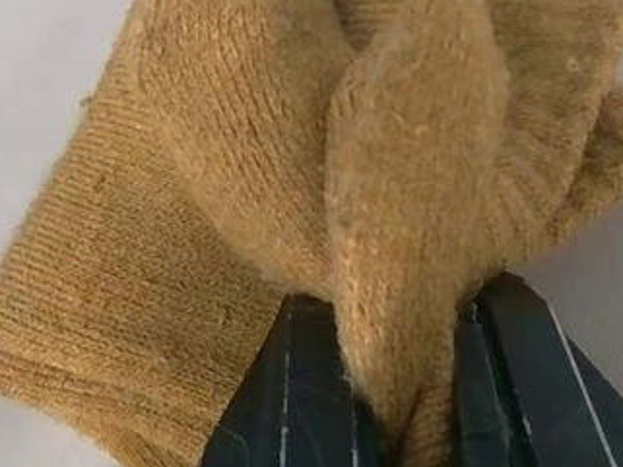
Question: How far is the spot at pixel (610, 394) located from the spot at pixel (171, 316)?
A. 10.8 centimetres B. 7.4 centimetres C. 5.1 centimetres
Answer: C. 5.1 centimetres

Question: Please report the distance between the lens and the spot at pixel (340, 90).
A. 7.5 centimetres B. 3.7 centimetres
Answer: A. 7.5 centimetres

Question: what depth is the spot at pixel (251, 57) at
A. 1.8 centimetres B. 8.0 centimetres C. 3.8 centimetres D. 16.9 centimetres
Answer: B. 8.0 centimetres

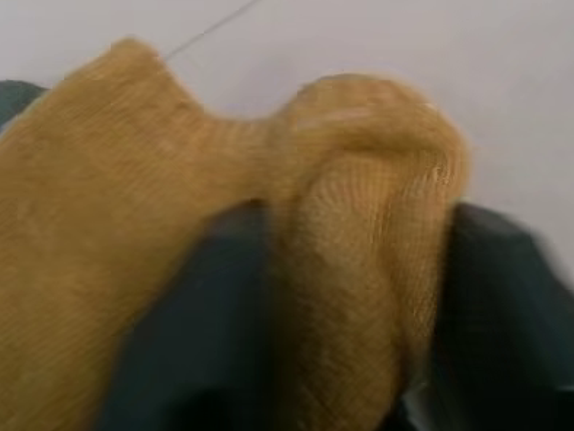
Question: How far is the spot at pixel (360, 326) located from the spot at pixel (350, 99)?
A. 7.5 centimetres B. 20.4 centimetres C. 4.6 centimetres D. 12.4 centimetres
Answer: C. 4.6 centimetres

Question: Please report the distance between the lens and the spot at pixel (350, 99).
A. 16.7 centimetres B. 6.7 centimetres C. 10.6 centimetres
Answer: C. 10.6 centimetres

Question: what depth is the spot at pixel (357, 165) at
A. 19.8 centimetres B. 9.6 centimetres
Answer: B. 9.6 centimetres

